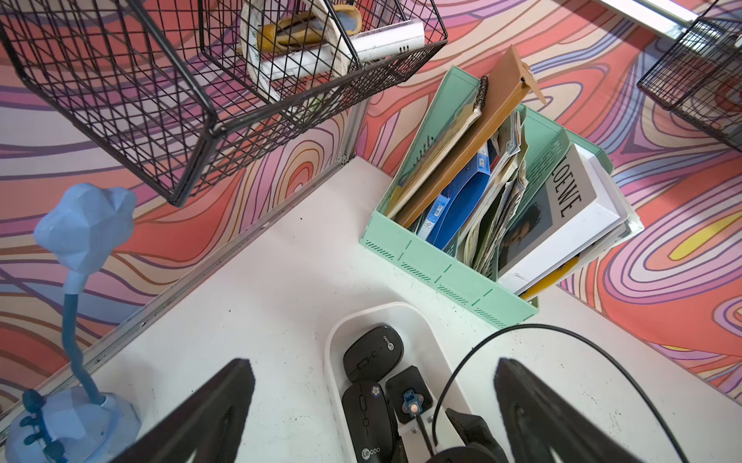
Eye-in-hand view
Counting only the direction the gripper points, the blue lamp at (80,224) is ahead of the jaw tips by 0.065m.
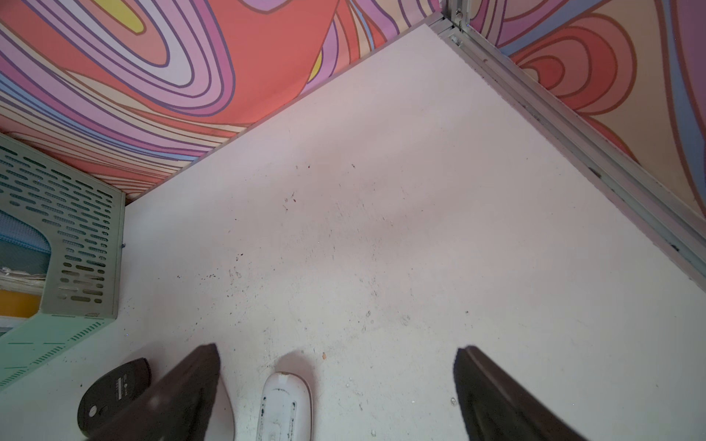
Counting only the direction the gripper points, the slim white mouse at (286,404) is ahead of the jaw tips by 0.074m.
